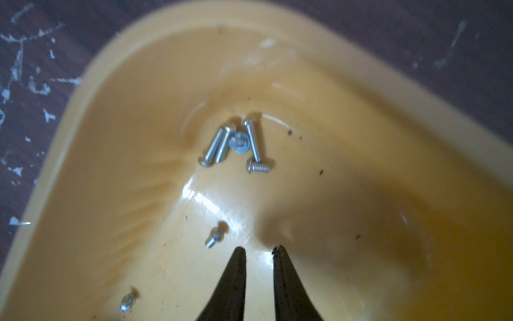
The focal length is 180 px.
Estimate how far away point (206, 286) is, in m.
0.12
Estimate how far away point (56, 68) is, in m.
0.13
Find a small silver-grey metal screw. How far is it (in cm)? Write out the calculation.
Pixel: (205, 161)
Edge pixels: (202, 165), (223, 135)
Size in the image = sqrt((223 - 202)**2 + (165 - 135)**2) = 37 px
Actual size ~ 2.3 cm
Depth = focal length * actual size / size in the image = 180 * 2.3 / 37 = 11.2 cm
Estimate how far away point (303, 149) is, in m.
0.10
